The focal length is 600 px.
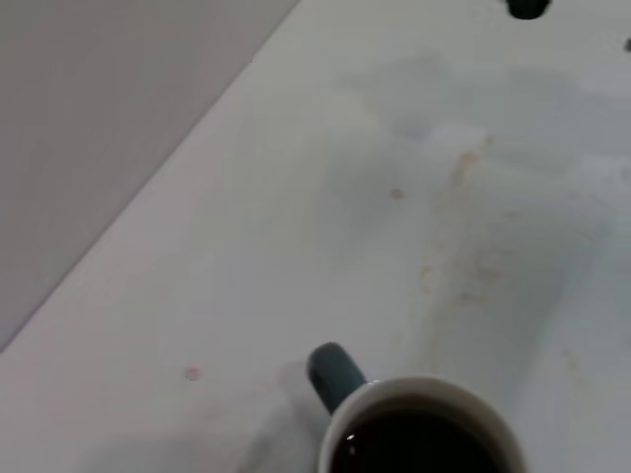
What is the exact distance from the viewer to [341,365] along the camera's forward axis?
0.33 meters

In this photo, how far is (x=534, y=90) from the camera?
17.88 inches

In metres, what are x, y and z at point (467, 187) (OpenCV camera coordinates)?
(0.108, -0.035, 0.409)

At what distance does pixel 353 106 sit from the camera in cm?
46.4

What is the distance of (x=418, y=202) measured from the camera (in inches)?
16.01

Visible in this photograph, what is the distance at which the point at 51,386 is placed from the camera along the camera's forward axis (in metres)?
0.36

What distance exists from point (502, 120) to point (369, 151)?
0.326 ft

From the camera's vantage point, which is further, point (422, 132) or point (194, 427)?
point (422, 132)

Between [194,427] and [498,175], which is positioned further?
[498,175]

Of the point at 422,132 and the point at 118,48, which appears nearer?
the point at 118,48

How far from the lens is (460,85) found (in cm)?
46.4

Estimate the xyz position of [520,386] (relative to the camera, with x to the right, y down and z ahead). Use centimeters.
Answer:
(11.5, 8.1, 33.0)

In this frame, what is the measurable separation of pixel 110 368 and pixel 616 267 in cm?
31.0

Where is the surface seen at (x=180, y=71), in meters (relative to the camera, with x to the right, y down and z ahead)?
(-0.091, -0.119, 0.428)

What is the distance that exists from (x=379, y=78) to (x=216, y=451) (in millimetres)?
305

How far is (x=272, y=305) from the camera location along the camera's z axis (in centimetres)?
37.4

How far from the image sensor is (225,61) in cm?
47.2

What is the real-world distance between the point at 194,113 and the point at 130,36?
9.7 centimetres

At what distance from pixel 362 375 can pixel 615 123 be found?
0.856 feet

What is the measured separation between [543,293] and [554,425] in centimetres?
7.9

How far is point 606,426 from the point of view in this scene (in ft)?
1.03
